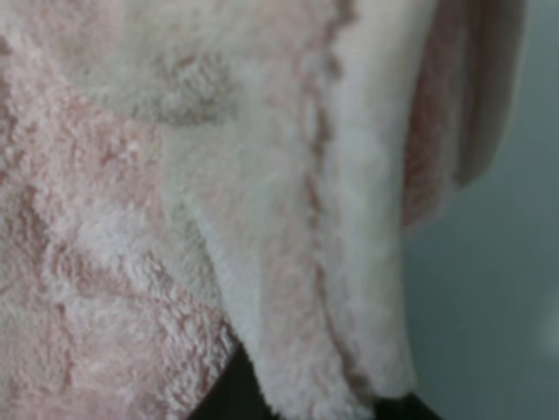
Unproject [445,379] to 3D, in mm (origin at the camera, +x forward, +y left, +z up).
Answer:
(129, -40, -40)

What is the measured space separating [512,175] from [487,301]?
0.096ft

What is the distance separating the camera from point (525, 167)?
0.383 ft

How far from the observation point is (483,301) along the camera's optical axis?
123 mm

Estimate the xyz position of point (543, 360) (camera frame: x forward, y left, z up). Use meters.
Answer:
(0.122, -0.060, -0.033)

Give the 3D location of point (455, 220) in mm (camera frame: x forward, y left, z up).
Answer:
(123, -40, -2)

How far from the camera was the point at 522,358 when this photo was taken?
4.84 inches

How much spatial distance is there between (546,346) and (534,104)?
0.05 metres

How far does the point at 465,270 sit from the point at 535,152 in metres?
0.03

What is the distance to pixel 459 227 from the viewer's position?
12.2cm

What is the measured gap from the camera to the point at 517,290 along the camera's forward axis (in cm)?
12.1

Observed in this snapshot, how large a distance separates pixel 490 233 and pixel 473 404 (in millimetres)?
42

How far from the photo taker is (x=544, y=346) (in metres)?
0.12

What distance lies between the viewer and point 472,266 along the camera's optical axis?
0.12 meters

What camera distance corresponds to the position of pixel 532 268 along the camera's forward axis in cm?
11.9

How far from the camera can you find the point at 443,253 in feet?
0.41
